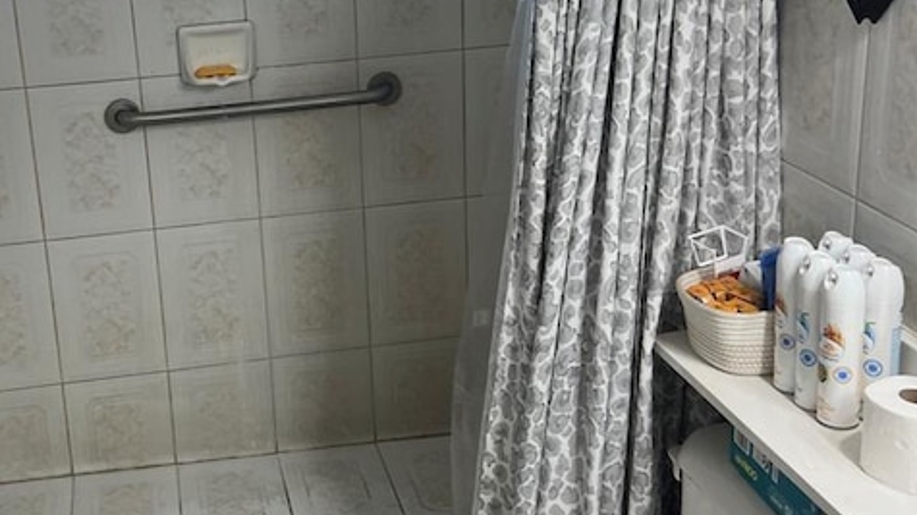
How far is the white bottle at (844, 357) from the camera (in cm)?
160.0
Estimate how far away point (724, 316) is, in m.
1.782
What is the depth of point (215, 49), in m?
2.773
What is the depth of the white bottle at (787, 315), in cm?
171.3
